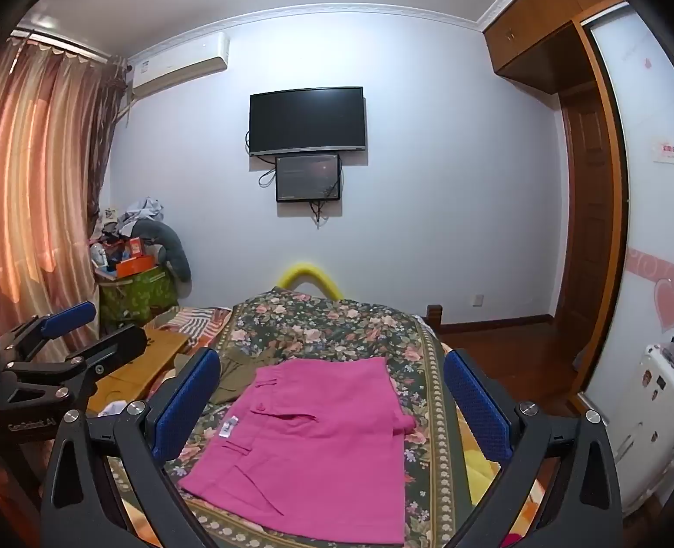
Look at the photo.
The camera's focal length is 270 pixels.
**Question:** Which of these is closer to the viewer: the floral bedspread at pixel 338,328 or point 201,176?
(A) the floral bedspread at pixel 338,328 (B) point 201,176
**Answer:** (A) the floral bedspread at pixel 338,328

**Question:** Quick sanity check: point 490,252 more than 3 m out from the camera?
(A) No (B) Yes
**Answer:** (A) No

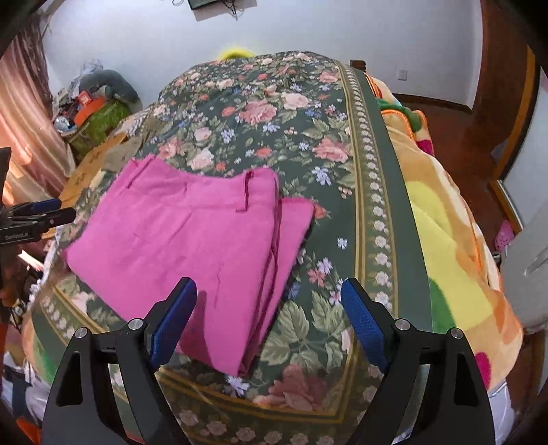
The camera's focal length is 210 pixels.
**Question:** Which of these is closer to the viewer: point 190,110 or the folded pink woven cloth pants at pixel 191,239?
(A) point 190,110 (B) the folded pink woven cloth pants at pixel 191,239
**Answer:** (B) the folded pink woven cloth pants at pixel 191,239

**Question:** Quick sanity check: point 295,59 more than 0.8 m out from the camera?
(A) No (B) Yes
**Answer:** (A) No

